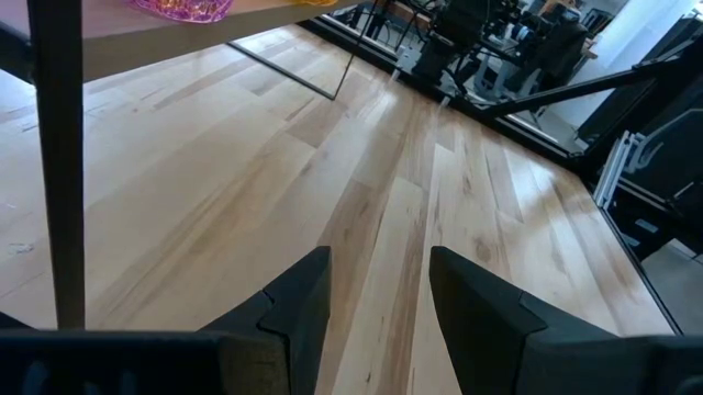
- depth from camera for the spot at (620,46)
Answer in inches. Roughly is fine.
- About 166 inches.
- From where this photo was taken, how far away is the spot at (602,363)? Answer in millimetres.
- About 43 millimetres from the camera.
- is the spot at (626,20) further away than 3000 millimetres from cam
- Yes.
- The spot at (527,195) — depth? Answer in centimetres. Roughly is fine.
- Around 52 centimetres.
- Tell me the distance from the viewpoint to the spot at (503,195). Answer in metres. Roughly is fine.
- Roughly 0.48 metres.
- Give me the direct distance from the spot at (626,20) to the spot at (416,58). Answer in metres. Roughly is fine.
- It comes to 4.97 metres.
